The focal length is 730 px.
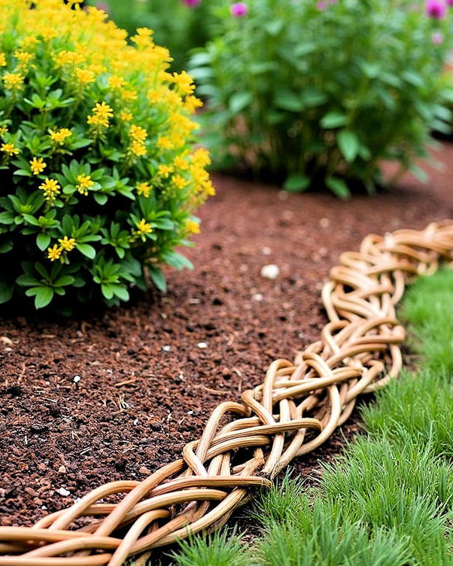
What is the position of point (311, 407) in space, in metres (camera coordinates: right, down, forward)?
(0.25, 0.37, 2.17)

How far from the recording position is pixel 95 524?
156 cm

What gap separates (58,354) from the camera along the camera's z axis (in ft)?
7.45

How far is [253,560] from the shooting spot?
158 cm

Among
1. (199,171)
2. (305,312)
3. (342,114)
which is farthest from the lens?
(342,114)

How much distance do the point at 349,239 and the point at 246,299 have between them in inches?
44.1

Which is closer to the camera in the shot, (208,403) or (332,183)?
(208,403)

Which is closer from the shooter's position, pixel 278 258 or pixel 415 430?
pixel 415 430

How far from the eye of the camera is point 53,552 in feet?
4.63

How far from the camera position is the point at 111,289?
2389 millimetres

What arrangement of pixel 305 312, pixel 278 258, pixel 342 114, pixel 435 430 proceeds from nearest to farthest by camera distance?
1. pixel 435 430
2. pixel 305 312
3. pixel 278 258
4. pixel 342 114

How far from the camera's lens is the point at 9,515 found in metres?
1.65

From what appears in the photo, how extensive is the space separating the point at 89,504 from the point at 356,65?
3541 mm

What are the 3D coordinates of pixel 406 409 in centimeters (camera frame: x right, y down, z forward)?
(54, 37, 217)

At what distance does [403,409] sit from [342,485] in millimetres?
436

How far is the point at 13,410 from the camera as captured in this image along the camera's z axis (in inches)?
77.9

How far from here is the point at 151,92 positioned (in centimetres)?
249

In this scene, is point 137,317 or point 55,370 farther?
point 137,317

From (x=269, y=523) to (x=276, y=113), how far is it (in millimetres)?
3352

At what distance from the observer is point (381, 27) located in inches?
168

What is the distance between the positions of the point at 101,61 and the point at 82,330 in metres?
0.90

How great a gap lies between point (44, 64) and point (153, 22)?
5865mm

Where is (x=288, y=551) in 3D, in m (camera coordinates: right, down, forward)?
(0.13, 0.57, 1.55)
